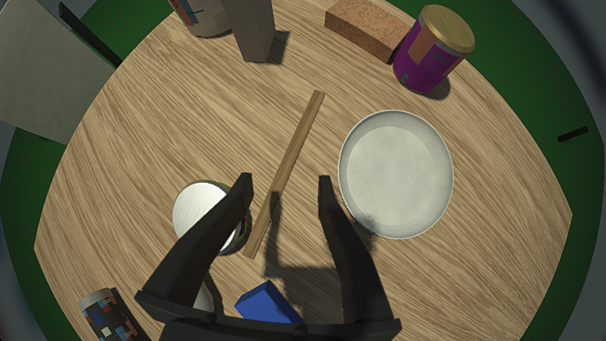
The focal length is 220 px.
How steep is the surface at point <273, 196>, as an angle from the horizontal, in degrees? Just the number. 0
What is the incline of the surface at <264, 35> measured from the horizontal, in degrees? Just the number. 90
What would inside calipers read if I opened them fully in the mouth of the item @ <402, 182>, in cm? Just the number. 14.4
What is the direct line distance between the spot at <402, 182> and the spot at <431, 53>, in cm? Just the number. 15.4
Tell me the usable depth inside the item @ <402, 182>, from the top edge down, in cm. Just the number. 2.1
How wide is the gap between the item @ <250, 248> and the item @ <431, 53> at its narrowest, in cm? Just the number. 10.8
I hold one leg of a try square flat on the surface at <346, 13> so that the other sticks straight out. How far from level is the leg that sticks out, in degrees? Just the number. 90
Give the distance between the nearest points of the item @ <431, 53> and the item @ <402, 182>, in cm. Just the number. 5.1
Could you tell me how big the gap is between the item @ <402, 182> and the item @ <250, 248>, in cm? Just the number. 4.6
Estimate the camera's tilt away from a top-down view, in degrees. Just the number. 8
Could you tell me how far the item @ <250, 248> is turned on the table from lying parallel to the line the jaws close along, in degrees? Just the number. 69
